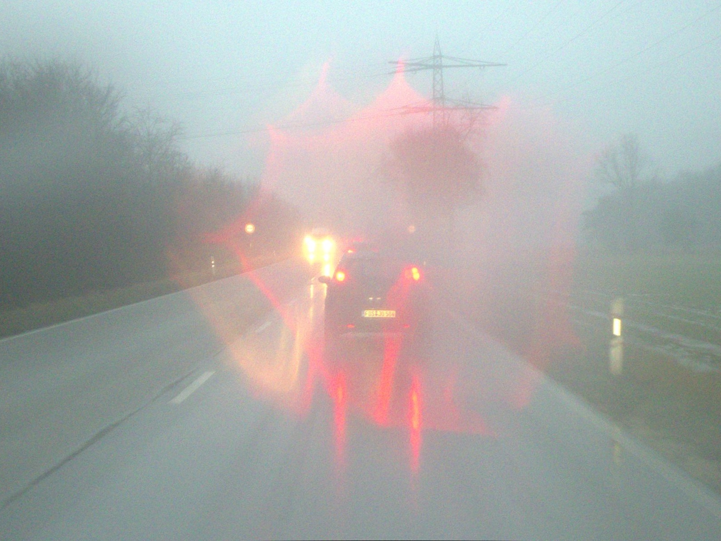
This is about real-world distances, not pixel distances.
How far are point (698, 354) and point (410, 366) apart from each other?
6.15m

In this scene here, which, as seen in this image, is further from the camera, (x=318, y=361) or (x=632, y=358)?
(x=318, y=361)

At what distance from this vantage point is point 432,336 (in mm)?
22595

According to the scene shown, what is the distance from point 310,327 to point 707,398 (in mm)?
8753

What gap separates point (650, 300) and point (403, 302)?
6.00 metres

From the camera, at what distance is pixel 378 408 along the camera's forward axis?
22.6 meters

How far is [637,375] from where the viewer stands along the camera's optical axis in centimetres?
1728

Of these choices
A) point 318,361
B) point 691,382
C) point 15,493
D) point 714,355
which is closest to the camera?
point 15,493

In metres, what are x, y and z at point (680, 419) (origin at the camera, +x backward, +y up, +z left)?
(-13.50, -1.30, -2.80)

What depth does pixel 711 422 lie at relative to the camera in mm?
13310

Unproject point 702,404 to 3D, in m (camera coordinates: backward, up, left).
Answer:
(-14.01, -1.21, -3.11)

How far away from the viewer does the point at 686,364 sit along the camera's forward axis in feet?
57.7

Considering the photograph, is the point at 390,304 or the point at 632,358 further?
the point at 390,304

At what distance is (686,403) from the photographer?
1435cm

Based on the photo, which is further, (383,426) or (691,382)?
(383,426)

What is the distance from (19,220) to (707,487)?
35.8 metres

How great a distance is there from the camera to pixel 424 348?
74.0ft

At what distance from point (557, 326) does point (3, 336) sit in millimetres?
10852

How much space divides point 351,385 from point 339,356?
0.52 metres

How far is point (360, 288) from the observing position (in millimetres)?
22753

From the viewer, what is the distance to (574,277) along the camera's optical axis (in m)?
17.2

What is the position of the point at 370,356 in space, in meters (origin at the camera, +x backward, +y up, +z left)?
(-22.59, -1.25, -0.14)

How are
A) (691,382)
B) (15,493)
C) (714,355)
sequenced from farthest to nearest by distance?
(714,355)
(691,382)
(15,493)
